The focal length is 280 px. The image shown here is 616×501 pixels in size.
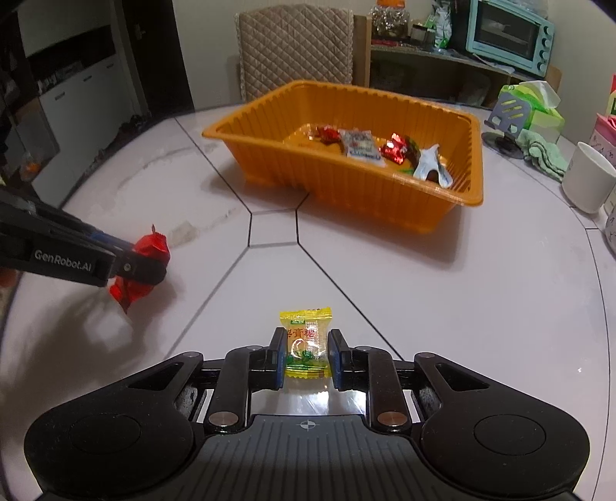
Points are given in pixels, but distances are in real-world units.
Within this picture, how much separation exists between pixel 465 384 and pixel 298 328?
0.094 m

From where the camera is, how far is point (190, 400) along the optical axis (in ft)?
0.237

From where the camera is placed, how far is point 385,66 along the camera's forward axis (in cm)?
104.9

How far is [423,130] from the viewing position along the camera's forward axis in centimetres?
33.3

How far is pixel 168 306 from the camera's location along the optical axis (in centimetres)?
22.0

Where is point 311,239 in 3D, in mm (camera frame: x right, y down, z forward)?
(4, -24, 257)

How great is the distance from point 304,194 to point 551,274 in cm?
28.1

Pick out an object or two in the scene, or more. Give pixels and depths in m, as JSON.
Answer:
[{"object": "yellow candy", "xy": [306, 343], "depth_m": 0.143}]

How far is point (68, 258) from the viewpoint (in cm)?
10.5

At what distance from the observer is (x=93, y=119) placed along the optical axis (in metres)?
1.721

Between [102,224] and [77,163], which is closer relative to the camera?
[102,224]

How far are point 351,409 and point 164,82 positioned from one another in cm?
318.6

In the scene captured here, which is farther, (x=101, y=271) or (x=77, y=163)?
(x=77, y=163)

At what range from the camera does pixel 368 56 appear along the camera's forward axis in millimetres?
737

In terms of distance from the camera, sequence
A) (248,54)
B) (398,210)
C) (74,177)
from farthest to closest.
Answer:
1. (74,177)
2. (248,54)
3. (398,210)

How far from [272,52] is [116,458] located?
116.0cm

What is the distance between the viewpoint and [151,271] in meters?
0.176

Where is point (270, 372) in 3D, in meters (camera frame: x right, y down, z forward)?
(-0.012, 0.035, 0.090)
